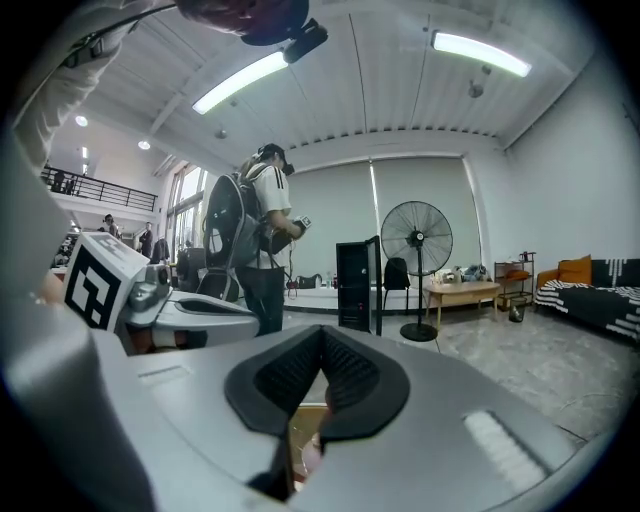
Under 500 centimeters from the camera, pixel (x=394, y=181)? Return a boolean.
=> True
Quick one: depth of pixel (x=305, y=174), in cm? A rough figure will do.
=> 268 centimeters.
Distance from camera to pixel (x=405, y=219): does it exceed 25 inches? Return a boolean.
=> True
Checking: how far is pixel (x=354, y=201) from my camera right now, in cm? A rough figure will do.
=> 240 centimeters.
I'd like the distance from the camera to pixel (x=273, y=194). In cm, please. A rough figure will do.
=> 63 centimeters.
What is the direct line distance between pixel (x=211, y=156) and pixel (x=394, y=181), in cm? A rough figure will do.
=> 339 centimeters.
